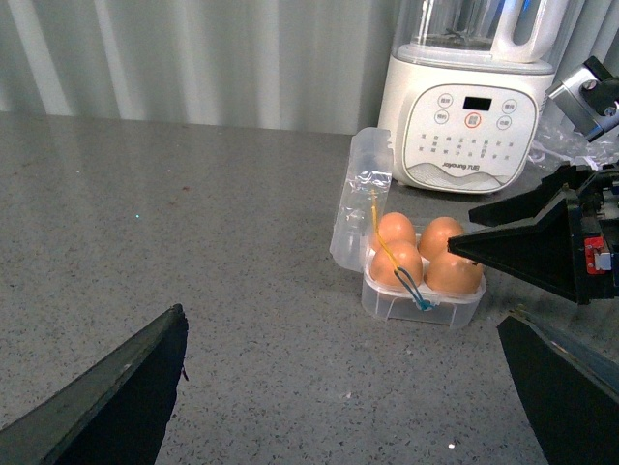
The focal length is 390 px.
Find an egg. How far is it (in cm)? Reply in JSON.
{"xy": [452, 273], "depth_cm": 30.2}
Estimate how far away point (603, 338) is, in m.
0.323
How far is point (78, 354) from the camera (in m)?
0.281
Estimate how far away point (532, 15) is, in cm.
45.5
